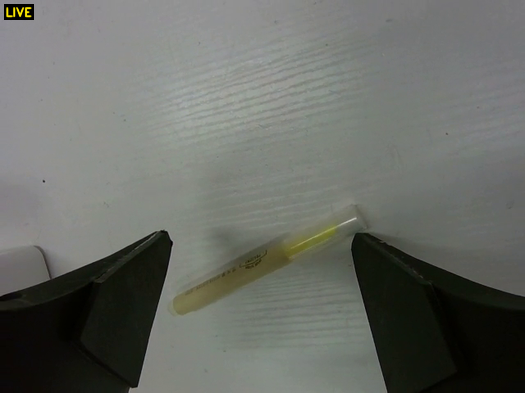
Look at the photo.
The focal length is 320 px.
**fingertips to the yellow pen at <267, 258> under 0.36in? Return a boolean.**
False

